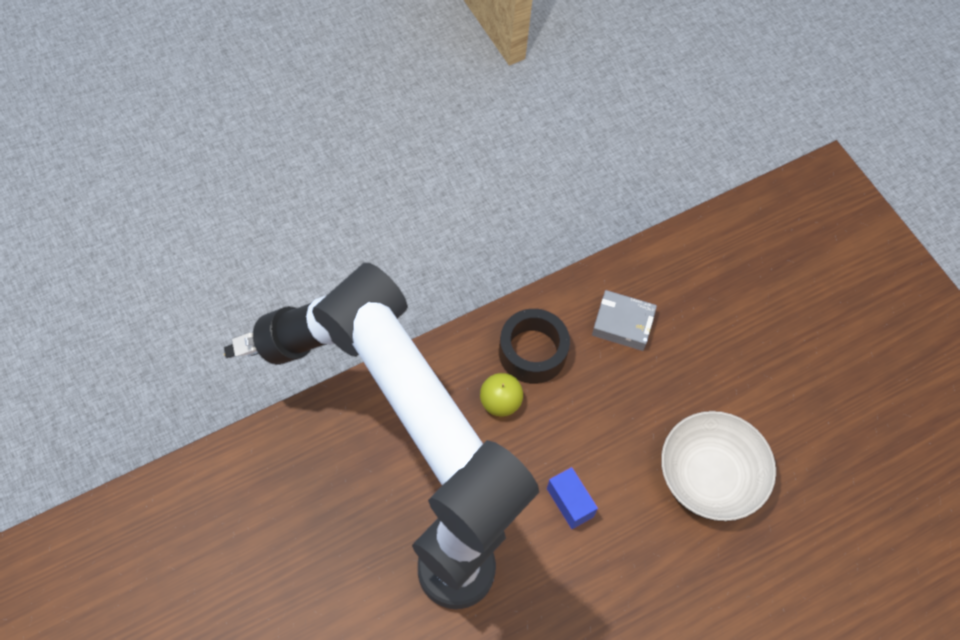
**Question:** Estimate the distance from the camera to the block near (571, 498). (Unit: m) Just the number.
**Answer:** 1.64

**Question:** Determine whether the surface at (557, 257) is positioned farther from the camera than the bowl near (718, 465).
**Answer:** yes

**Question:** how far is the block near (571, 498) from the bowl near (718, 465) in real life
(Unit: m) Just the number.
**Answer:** 0.24

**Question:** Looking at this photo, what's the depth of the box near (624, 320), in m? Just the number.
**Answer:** 1.79

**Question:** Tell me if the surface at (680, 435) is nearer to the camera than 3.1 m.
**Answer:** yes

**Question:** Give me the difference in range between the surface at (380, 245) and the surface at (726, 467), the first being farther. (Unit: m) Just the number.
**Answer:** 1.20

